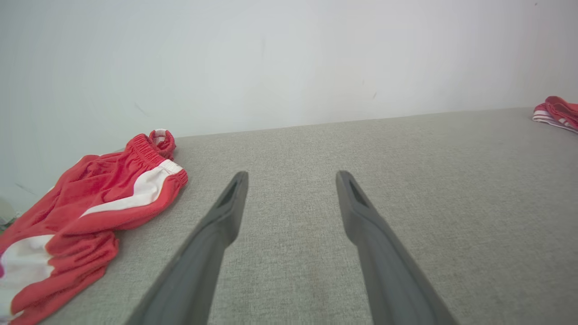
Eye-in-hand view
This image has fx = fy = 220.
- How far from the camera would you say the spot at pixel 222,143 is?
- 0.365 m.
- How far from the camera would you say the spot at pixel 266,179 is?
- 0.266 m.
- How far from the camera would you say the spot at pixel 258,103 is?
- 0.537 m.
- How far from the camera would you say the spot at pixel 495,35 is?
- 0.494 m.
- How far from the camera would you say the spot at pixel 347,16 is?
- 0.457 m.
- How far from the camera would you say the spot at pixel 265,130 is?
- 0.405 m.
